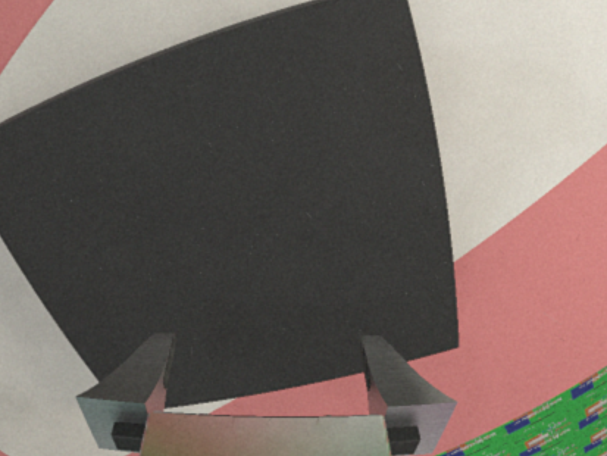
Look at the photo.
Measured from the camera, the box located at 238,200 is 19.0 cm away.
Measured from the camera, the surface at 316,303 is 21.9 cm away.
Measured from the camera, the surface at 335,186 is 18.9 cm away.
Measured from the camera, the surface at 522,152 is 21.9 cm away.
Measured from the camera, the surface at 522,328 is 28.3 cm away.
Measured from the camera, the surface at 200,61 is 16.0 cm away.
